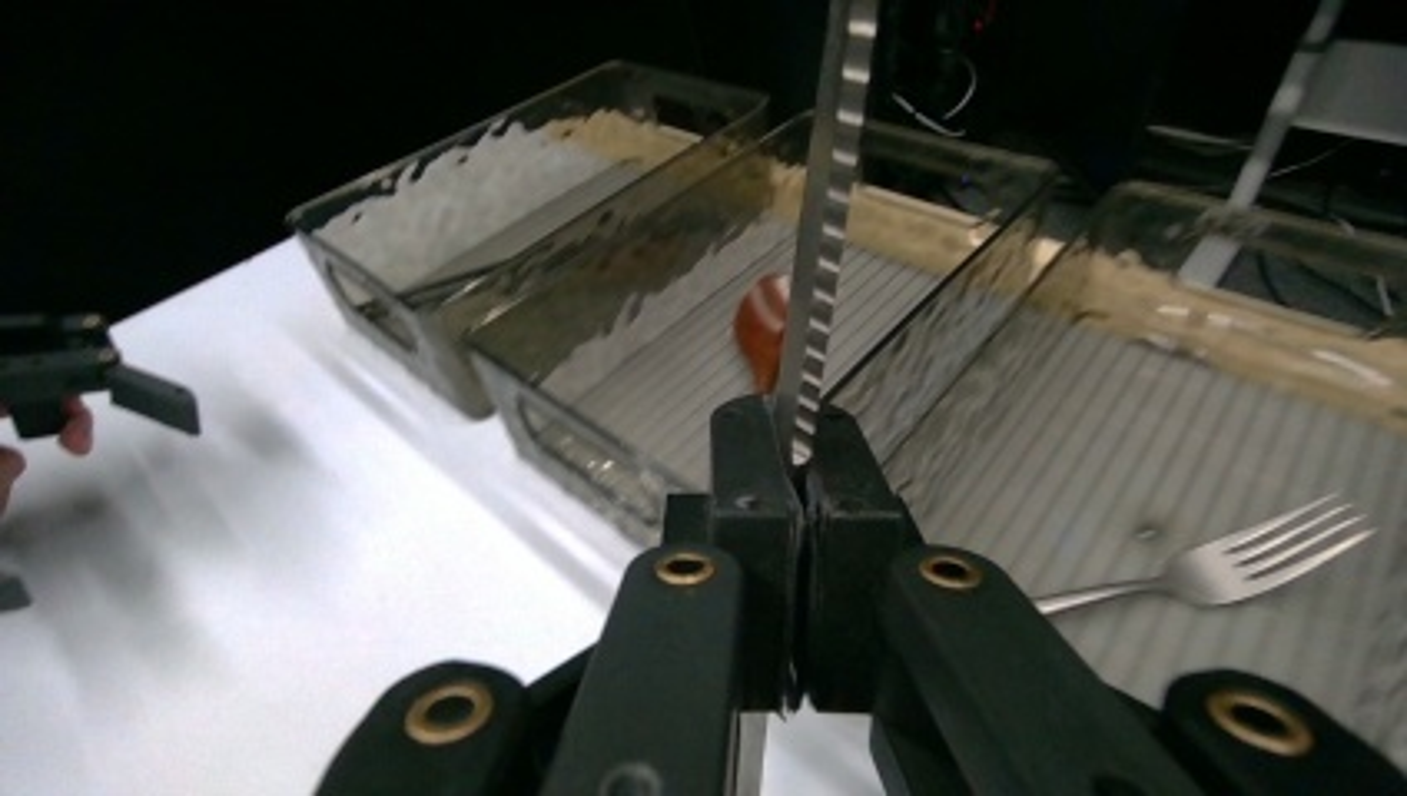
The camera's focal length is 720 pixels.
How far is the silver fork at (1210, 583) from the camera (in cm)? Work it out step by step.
Real span ≈ 2.2 cm
Edge pixels: (1198, 549), (1218, 605)
Span in pixels = √((1218 - 1198)² + (605 - 549)²) = 59 px
Depth = focal length × real span / span in pixels = 720 × 2.2 / 59 = 26.8 cm
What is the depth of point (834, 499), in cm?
7.8
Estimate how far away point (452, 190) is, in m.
0.479
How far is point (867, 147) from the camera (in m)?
0.419
